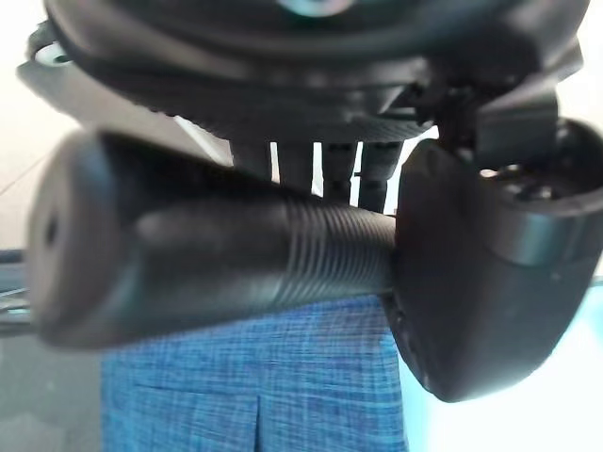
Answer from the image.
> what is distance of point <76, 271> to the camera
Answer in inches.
1.7 inches
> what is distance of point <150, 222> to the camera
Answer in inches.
1.8 inches
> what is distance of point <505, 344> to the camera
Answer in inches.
2.4 inches
